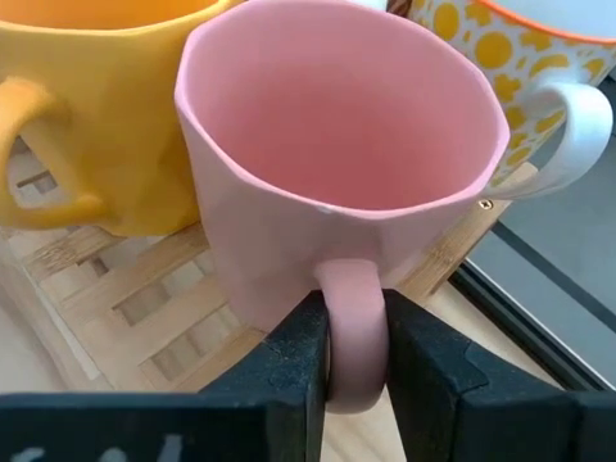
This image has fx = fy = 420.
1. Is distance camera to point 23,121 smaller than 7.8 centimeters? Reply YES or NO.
NO
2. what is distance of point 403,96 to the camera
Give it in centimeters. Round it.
~14 centimeters
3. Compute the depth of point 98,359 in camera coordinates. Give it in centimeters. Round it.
~16 centimeters
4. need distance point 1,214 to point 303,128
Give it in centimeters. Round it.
~10 centimeters
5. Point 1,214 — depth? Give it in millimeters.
~117 millimeters
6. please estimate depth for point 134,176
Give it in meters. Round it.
~0.15 meters
